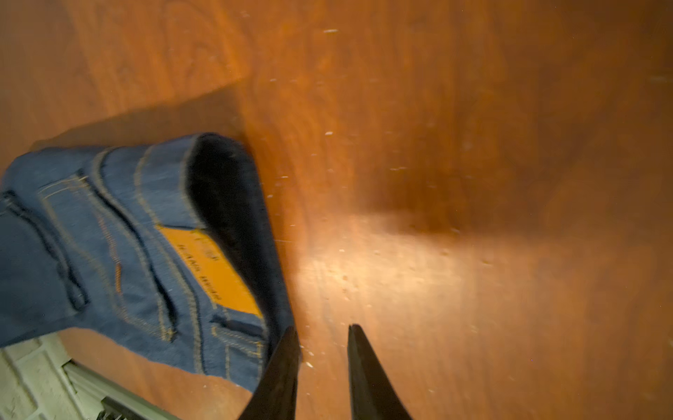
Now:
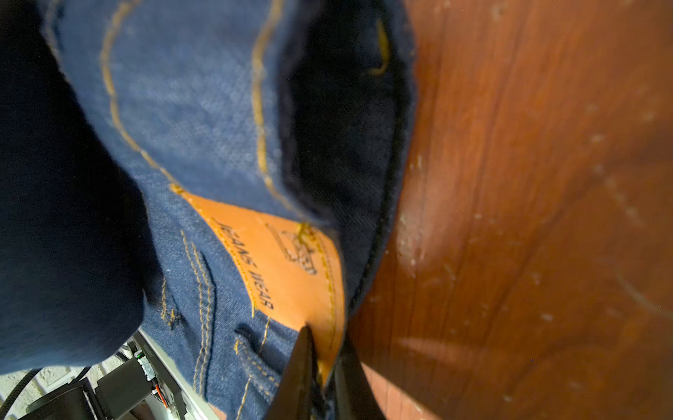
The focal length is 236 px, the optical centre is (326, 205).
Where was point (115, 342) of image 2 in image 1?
moved
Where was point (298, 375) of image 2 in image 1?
on the gripper
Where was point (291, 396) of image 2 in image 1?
on the gripper
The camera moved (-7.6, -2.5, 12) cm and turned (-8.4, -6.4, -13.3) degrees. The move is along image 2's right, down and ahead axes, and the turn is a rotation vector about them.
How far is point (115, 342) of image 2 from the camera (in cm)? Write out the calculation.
Same point in image 1: it moved, so can't triangulate
Depth ≈ 17.3 cm
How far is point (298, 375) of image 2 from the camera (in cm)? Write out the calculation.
Same point in image 1: it moves with the camera, so can't triangulate
Depth ≈ 6.7 cm
